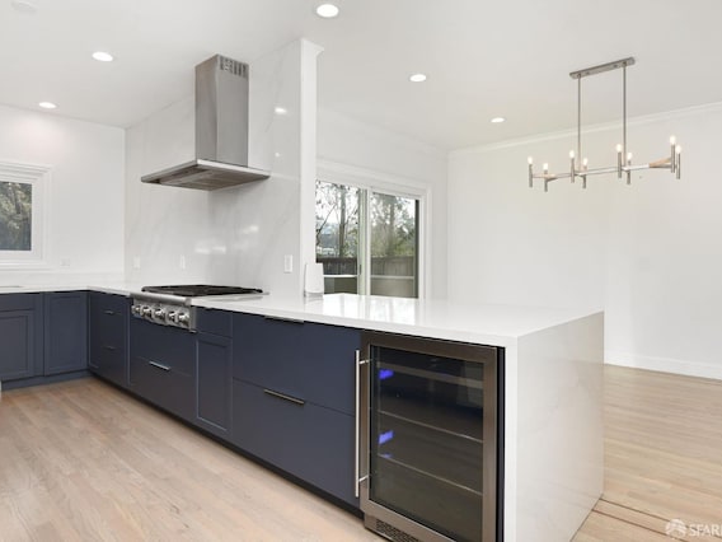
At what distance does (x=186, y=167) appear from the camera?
2.99m

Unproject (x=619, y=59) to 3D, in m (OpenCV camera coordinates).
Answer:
(1.85, -1.51, 3.41)

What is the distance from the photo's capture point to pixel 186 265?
13.5 ft

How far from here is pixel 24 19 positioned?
274 centimetres

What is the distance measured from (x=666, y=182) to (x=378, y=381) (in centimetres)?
433

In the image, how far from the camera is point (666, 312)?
4721mm

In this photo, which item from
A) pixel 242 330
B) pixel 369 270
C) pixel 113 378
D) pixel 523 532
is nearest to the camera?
pixel 523 532

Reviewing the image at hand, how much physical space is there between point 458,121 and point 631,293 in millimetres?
2522

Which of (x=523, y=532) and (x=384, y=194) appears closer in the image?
(x=523, y=532)

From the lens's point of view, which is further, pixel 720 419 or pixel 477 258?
pixel 477 258

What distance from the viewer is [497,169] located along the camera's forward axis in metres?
5.89

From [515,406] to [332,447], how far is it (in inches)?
34.5

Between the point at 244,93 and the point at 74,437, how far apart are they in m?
2.56

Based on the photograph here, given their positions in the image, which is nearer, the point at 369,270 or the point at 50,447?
the point at 50,447

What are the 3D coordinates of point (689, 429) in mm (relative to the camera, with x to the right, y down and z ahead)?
(2137, 1031, 3124)

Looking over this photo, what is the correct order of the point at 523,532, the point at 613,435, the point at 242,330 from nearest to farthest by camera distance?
the point at 523,532
the point at 242,330
the point at 613,435

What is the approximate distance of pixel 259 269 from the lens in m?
3.31

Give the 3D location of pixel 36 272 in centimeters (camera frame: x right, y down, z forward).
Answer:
(-313, 2, 439)

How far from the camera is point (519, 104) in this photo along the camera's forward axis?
14.5ft

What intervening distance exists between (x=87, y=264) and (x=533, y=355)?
4.67 meters

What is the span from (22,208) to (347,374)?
4.18 metres

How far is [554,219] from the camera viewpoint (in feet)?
17.9

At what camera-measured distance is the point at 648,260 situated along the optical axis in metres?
4.82
